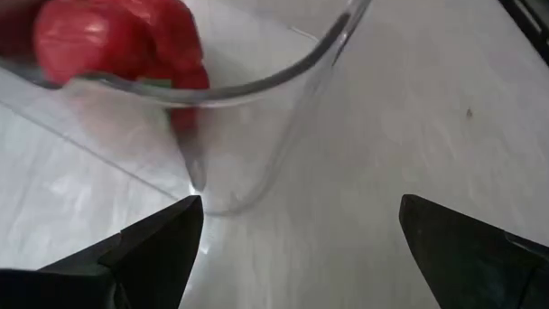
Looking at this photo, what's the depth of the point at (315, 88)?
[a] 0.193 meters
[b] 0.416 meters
a

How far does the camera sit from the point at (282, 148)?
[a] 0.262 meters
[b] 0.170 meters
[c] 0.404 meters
b

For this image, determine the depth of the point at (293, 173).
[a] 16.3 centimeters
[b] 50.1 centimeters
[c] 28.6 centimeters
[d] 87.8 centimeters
a

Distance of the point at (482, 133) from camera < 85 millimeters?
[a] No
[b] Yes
a

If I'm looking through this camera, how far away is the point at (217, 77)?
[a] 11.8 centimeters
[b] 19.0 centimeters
b

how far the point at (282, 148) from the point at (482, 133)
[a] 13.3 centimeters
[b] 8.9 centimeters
a

